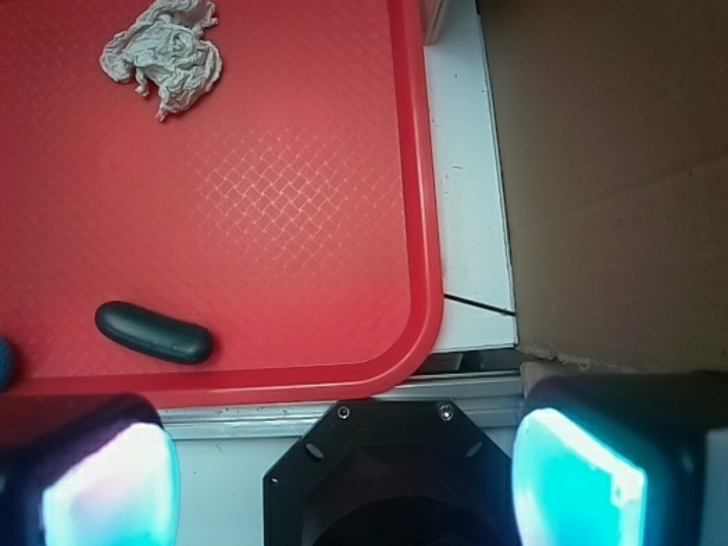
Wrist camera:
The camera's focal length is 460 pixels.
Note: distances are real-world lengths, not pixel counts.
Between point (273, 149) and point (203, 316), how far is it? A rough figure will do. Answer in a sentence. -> Point (273, 149) lies at a distance from point (203, 316) of about 118 millimeters.
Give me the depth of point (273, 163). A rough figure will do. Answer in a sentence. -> Point (273, 163) lies at roughly 296 millimeters from the camera.
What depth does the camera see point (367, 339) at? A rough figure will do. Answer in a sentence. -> From where the picture was taken, point (367, 339) is about 293 millimeters away.
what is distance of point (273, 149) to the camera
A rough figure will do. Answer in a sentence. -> Measured from the camera, point (273, 149) is 296 millimeters away.
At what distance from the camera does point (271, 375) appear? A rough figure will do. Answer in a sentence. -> Measured from the camera, point (271, 375) is 284 millimeters away.
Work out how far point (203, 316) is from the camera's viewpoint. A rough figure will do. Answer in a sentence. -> The distance between the lens and point (203, 316) is 288 millimeters.
